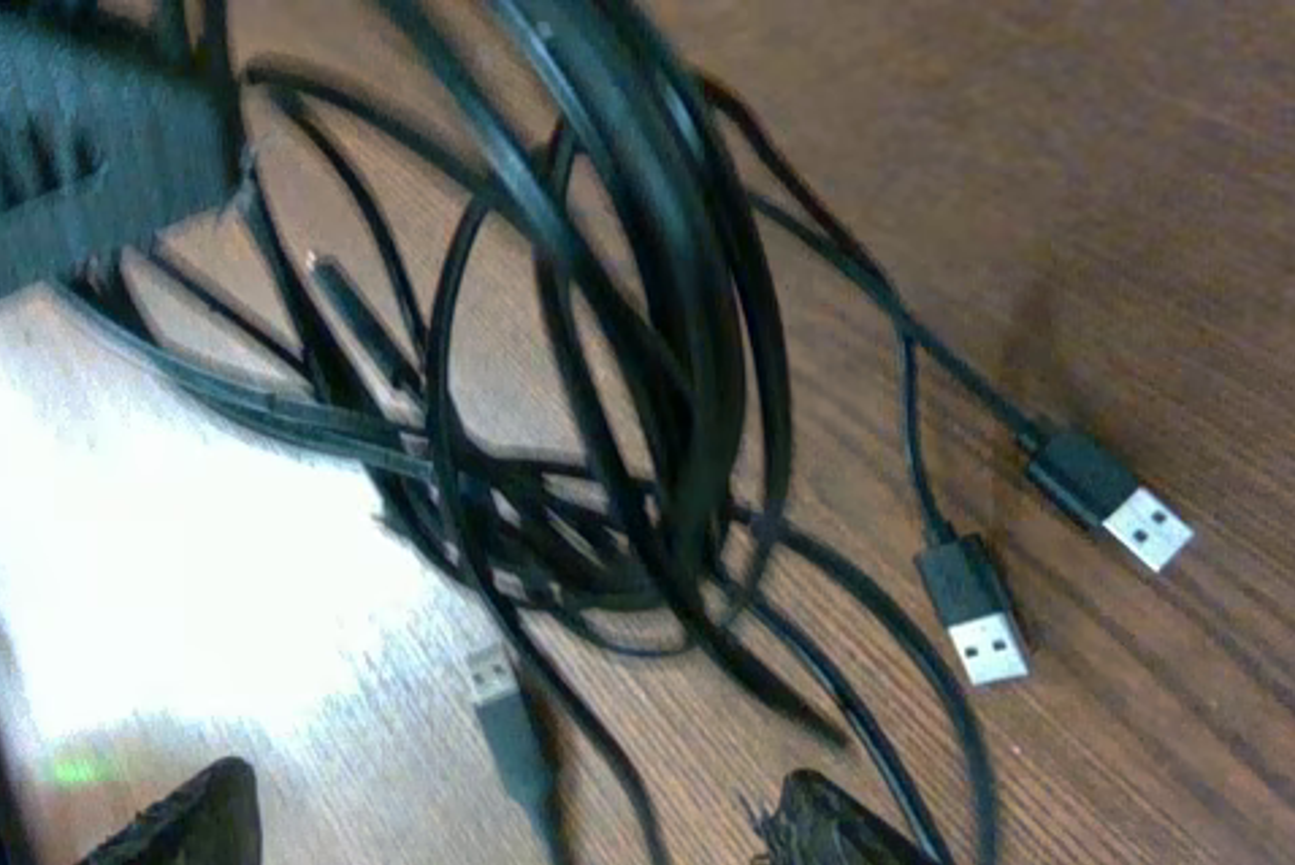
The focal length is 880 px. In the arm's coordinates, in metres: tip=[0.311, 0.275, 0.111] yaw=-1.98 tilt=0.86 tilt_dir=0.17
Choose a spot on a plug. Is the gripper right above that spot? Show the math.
Plug: pixel (960, 578)
Where the gripper would land: (819, 765)
Error right in the image: about 0.033 m
Error up in the image: about 0.038 m
Image right, in the arm's axes = (cos(yaw), sin(yaw)) = (cos(-1.98), sin(-1.98)) = (-0.398, -0.917)
Image up, in the arm's axes = (-sin(yaw), cos(yaw)) = (0.917, -0.398)
Move = error right * image right + error up * image up = 0.033 * (-0.398, -0.917) + 0.038 * (0.917, -0.398) = (0.022, -0.045) m
Goal = tip + move = (0.311, 0.275) + (0.022, -0.045) = (0.333, 0.230) m
Length of the move = sqrt(0.022^2 + (-0.045)^2) = 0.050 m
Lined up (within 0.02 m)? 0.050 >= 0.02, so no
